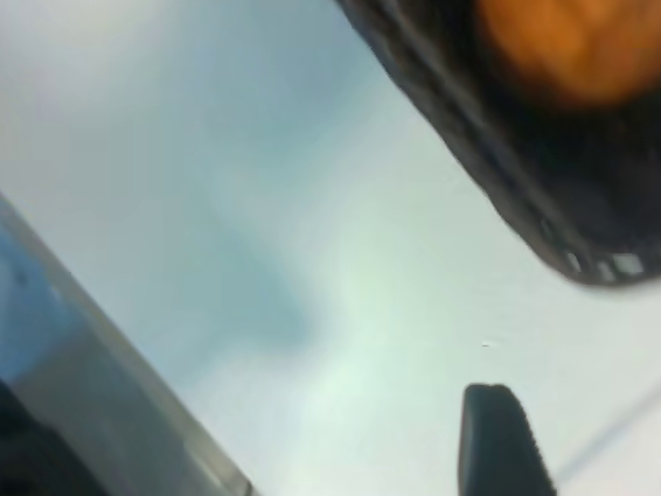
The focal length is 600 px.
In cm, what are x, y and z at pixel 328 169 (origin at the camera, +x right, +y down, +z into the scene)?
(-0.1, -3.9, 29.4)

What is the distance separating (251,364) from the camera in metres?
0.314

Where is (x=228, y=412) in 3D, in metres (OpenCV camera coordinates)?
(-0.054, 0.087, 0.321)

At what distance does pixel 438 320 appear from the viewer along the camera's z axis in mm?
295

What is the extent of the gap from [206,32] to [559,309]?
218 millimetres

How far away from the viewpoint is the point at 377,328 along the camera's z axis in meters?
0.301

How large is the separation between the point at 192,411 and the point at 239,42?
0.193m

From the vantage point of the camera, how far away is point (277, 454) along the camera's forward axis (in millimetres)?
320

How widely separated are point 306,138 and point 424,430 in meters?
0.158

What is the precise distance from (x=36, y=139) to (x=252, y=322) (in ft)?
0.484

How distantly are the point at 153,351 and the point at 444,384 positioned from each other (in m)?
0.153

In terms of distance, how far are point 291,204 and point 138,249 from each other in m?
0.085

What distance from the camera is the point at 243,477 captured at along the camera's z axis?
12.69 inches

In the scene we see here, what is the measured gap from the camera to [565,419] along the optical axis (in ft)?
0.960

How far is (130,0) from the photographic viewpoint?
0.299m

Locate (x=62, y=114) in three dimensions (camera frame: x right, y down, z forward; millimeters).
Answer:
(-138, -69, 311)

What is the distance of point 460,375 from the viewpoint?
29.8 centimetres

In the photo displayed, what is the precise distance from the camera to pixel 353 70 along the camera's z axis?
28.6 cm
